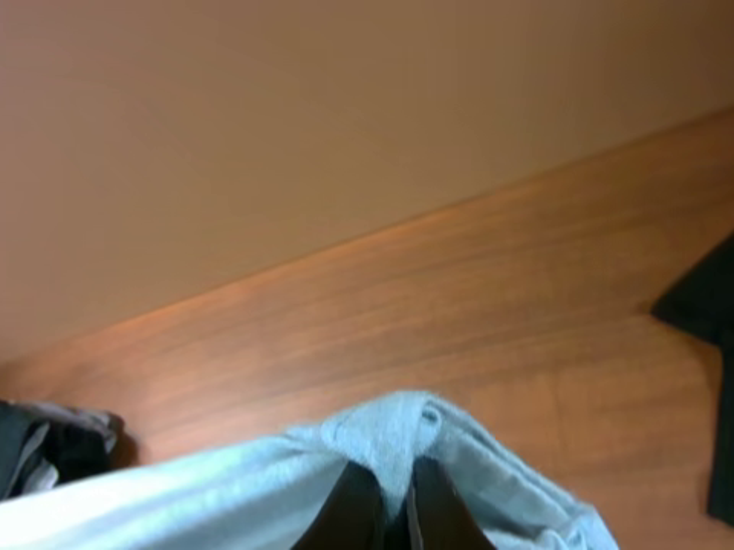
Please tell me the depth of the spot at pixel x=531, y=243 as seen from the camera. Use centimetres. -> Roughly 63.4 centimetres.
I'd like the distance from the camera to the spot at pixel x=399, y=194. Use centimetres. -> Roughly 69.2 centimetres.
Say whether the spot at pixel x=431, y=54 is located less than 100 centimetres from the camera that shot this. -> Yes.
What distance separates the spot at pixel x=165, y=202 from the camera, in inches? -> Roughly 26.9 inches.
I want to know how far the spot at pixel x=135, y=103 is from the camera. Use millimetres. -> Roughly 554 millimetres.
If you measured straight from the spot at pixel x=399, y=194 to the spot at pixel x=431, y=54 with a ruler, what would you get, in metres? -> Roughly 0.214 metres.
